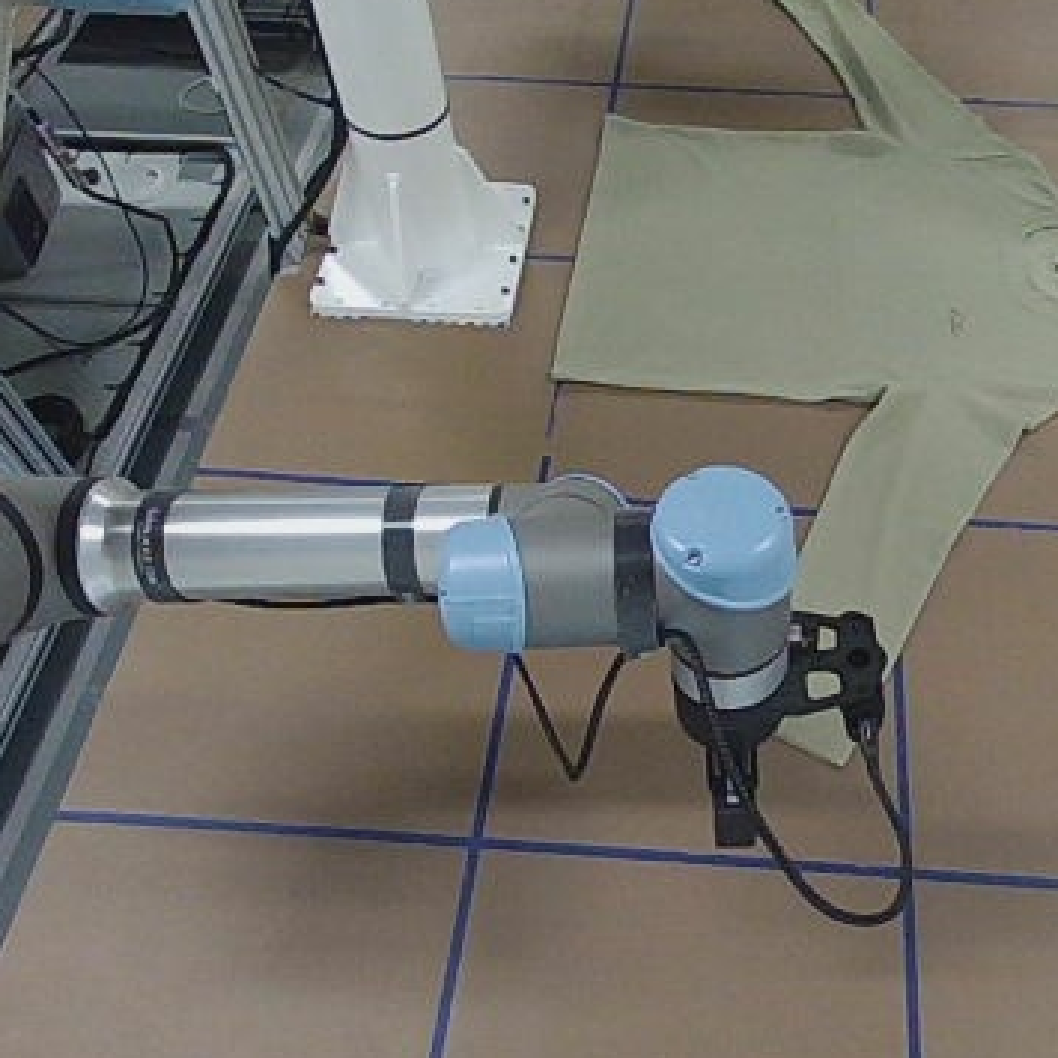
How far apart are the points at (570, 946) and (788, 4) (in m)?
1.552
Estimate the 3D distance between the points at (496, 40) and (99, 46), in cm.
214.4
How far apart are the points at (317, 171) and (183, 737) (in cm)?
71.4
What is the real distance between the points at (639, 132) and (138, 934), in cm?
122.8
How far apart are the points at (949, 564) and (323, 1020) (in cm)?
75.6
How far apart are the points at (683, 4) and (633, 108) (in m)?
0.299
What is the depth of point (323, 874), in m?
1.005
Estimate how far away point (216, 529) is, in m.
0.716
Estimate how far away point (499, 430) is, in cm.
131.4
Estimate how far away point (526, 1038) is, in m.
0.928
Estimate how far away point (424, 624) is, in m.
1.154
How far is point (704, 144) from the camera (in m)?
1.625
